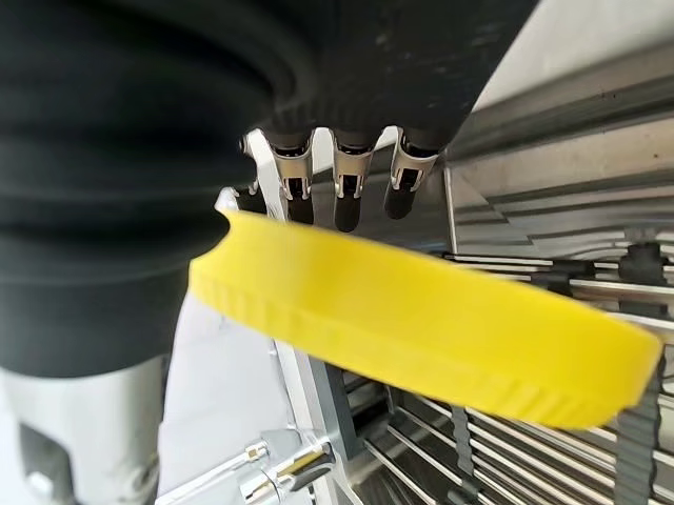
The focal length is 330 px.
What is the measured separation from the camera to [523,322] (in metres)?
0.106

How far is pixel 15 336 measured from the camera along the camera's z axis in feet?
0.178

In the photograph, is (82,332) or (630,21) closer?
(82,332)

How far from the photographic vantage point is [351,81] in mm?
75

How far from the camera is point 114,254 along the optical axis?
0.051 metres

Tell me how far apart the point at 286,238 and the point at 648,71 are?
0.568 feet

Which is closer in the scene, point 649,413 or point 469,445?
point 649,413

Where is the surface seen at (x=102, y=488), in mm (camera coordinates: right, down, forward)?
(-45, 45, 68)

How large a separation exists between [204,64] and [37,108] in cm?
2.2

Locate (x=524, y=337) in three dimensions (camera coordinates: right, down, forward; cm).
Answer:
(6.5, 2.1, 10.6)

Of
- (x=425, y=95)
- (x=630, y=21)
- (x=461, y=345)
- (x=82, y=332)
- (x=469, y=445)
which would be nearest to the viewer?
(x=82, y=332)

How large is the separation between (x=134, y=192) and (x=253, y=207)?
0.401 ft

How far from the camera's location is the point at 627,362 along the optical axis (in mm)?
113

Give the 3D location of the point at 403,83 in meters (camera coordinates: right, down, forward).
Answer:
(0.019, -0.044, 0.077)

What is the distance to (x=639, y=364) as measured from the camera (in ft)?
0.378

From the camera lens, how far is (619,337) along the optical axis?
111 mm

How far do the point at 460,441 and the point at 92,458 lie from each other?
382 millimetres

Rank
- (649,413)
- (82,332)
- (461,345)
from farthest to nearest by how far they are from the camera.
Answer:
1. (649,413)
2. (461,345)
3. (82,332)

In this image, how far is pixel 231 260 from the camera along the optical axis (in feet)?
0.433

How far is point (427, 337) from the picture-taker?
0.361 ft

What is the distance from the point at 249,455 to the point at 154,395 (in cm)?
54.7

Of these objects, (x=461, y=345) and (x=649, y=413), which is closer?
(x=461, y=345)
